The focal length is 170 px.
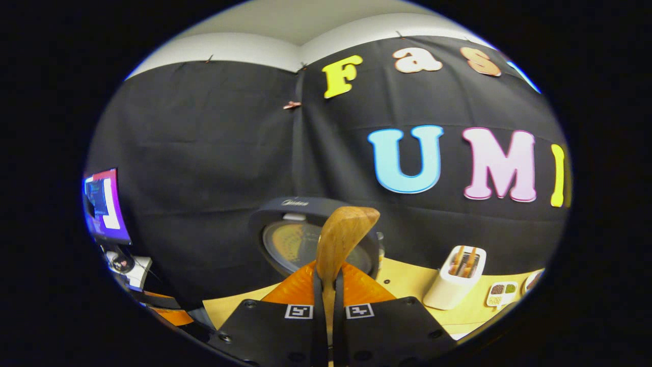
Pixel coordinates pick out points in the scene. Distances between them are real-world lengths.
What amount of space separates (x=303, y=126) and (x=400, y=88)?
70.8 cm

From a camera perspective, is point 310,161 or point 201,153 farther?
point 310,161

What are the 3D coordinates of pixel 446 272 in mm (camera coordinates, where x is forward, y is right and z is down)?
(294, 319, 258)

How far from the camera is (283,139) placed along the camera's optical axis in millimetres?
1081

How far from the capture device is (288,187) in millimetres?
1108

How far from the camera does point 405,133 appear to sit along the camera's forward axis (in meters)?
0.641

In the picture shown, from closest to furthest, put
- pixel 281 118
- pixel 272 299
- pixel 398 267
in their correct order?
pixel 272 299, pixel 398 267, pixel 281 118

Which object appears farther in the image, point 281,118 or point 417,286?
point 281,118

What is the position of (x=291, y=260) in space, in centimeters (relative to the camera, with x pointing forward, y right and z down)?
(31.3, -7.8, 17.5)

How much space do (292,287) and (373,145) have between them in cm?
78.5

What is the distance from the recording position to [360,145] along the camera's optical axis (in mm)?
806

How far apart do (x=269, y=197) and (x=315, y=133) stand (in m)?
0.550

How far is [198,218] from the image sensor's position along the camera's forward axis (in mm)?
681

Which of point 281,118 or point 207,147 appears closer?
point 207,147

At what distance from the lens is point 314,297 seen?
0.243 feet

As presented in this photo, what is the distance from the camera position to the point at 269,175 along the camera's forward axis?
1013 mm

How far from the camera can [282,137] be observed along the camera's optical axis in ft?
3.516

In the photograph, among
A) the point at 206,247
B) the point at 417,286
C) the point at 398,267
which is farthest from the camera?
the point at 206,247

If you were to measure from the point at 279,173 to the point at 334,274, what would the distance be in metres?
1.035

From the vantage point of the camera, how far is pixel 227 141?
804 mm

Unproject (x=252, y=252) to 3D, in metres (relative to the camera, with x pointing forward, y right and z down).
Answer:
(0.892, -0.483, 0.468)

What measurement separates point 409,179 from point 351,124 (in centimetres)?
45.0

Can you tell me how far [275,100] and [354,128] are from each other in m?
0.680
